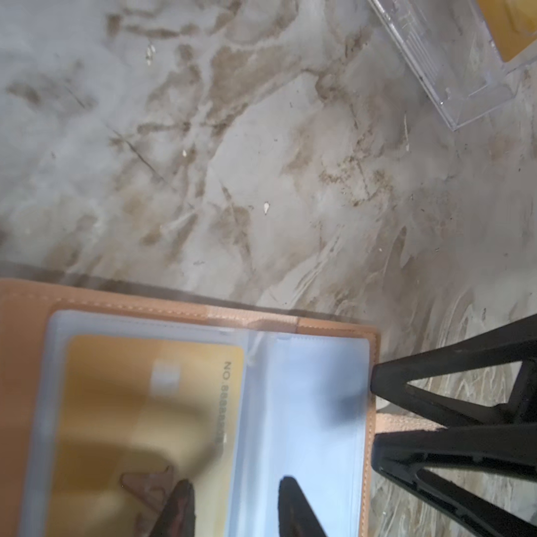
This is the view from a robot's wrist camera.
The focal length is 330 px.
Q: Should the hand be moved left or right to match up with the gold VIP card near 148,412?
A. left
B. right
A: A.
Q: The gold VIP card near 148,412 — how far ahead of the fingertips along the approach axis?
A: 0.014m
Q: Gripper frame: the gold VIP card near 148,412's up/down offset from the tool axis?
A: Up: 0.017m
